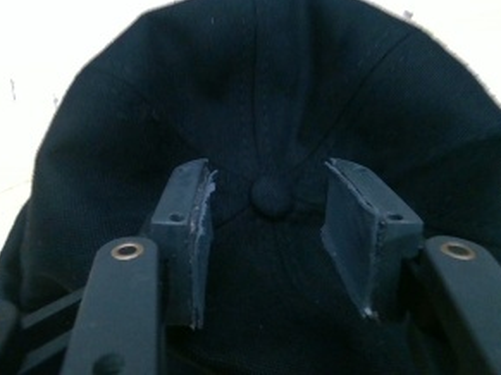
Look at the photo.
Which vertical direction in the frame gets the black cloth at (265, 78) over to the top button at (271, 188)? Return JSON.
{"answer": "down"}
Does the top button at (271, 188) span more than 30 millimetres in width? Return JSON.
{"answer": false}
